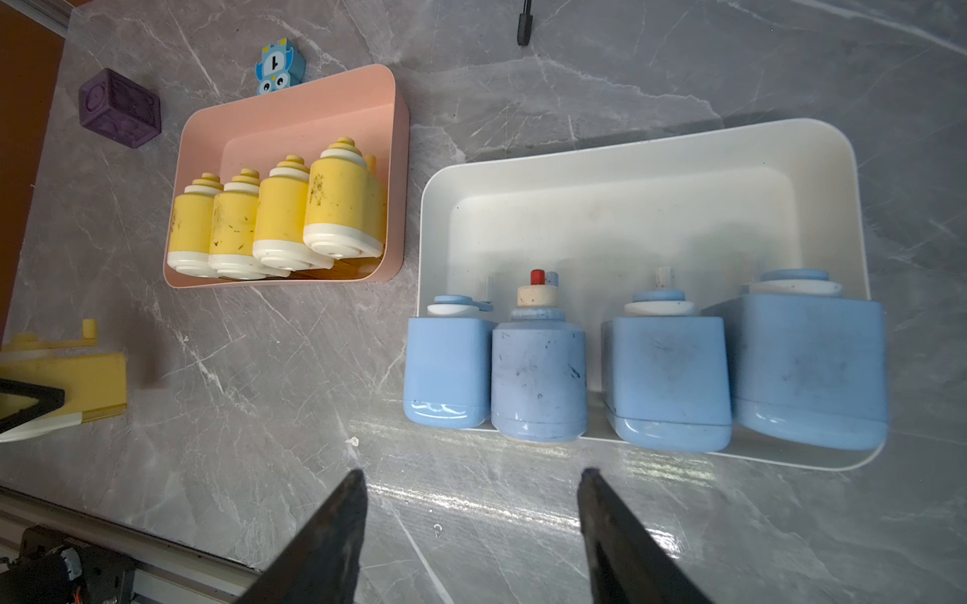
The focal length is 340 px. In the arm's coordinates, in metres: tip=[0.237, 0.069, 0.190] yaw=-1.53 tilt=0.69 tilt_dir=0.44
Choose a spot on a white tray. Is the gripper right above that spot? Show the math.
White tray: at (720, 202)
Going straight down, the gripper lands at: (526, 426)
Gap right in the picture ≈ 0.129 m
Gap up in the picture ≈ 0.136 m
Picture right, in the arm's axes = (cos(yaw), sin(yaw)) = (cos(-1.53), sin(-1.53)) = (0.041, -0.999)
Picture up, in the arm's axes = (-sin(yaw), cos(yaw)) = (0.999, 0.041)
Move = gap right * picture right + gap up * picture up = 0.129 * (0.041, -0.999) + 0.136 * (0.999, 0.041) = (0.141, -0.123) m
Goal = tip + move = (0.237, 0.069) + (0.141, -0.123) = (0.378, -0.054) m
Distance to move = sqrt(0.141^2 + (-0.123)^2) = 0.187 m
Lined up (within 0.02 m)? 0.187 >= 0.02, so no
